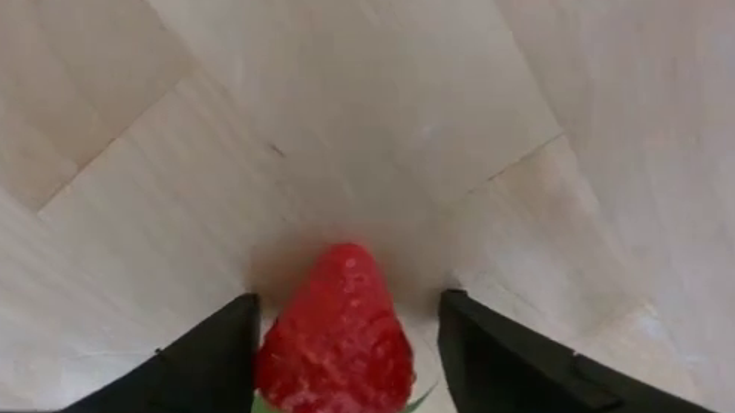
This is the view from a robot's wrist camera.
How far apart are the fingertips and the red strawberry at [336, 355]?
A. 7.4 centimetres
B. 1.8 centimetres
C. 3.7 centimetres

B.

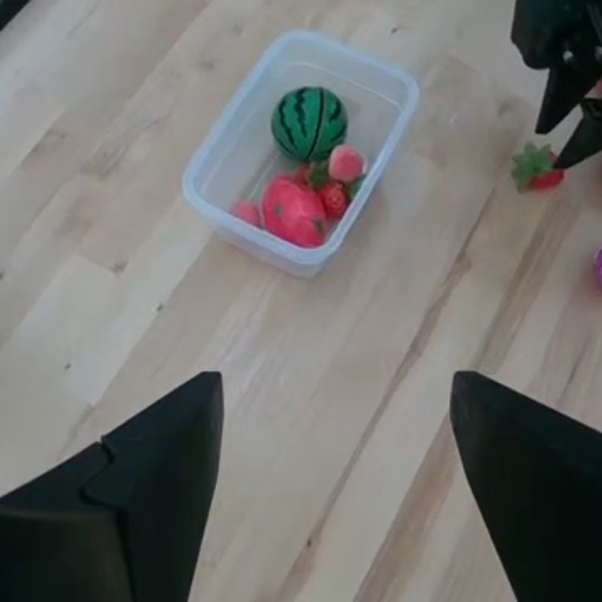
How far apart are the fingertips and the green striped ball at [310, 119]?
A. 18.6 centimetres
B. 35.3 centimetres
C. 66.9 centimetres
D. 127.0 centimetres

B.

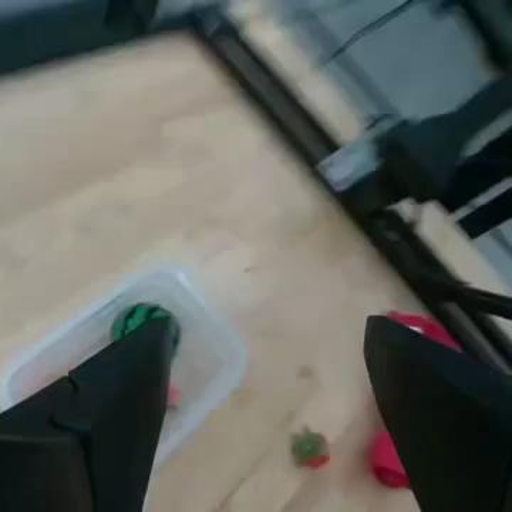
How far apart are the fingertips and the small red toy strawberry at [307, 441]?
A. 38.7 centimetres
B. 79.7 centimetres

A.

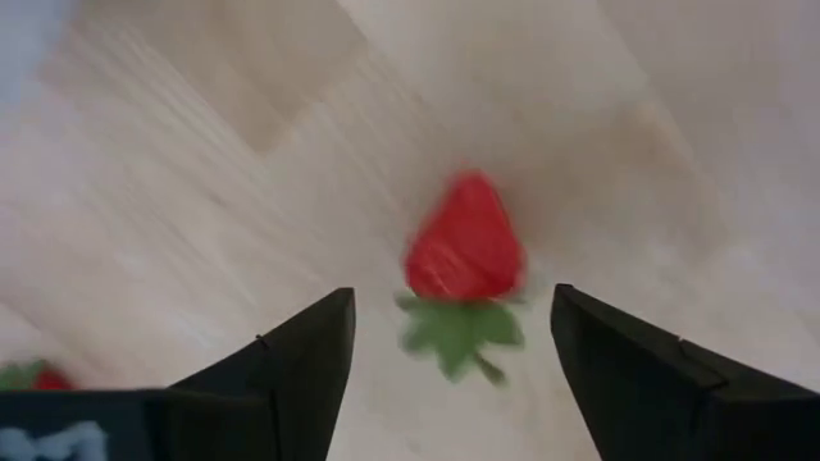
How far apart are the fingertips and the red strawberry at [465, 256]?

1.3 centimetres.

